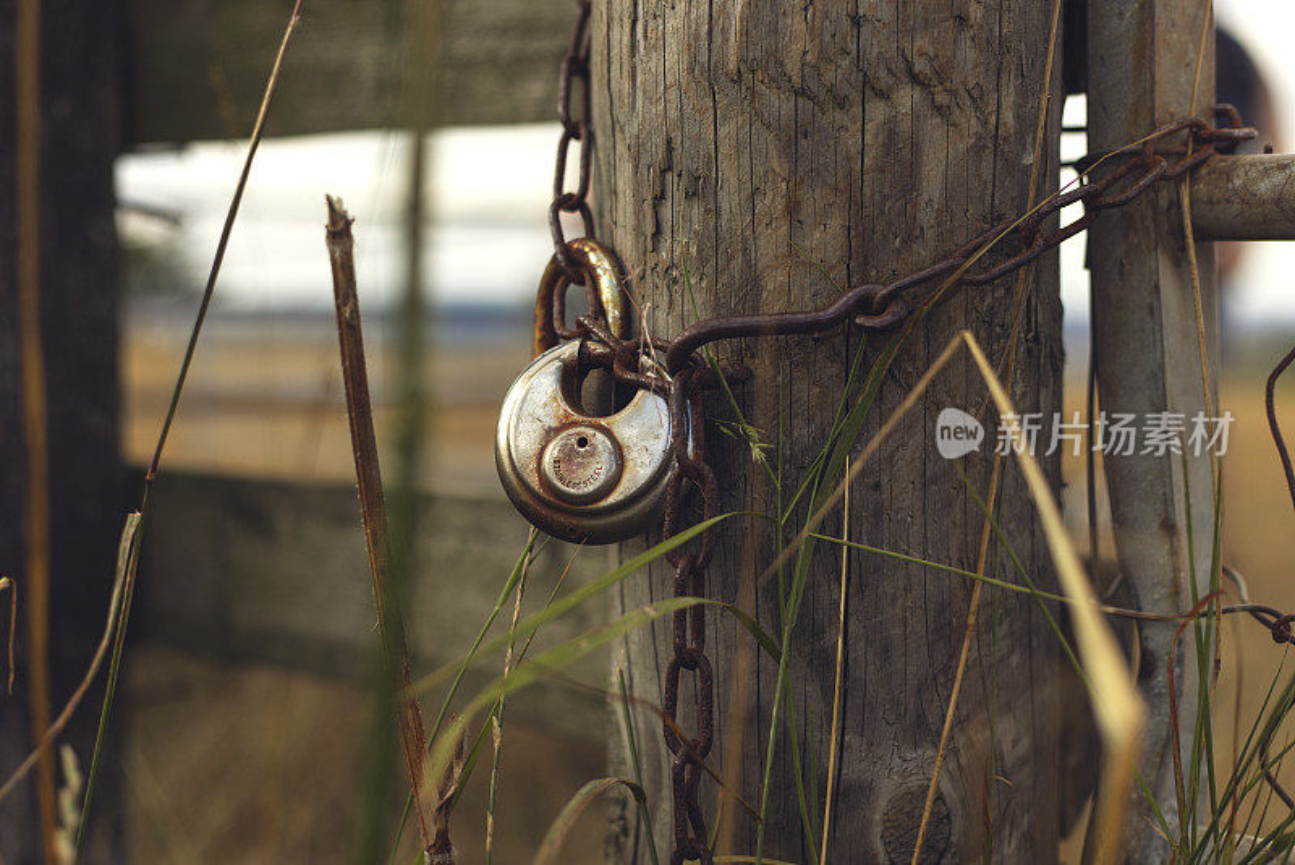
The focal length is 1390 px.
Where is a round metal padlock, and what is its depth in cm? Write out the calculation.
Pixel: (581, 455)
Edge pixels: (512, 386), (651, 522)
Size in the image = sqrt((651 - 512)**2 + (522 - 386)**2) = 194 px
Physical size ~ 7.7 cm
Distance = focal length * physical size / size in the image = 1390 * 7.7 / 194 = 55.2 cm
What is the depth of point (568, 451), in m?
0.547
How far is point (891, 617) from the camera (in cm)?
55.3
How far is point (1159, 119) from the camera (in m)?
0.585
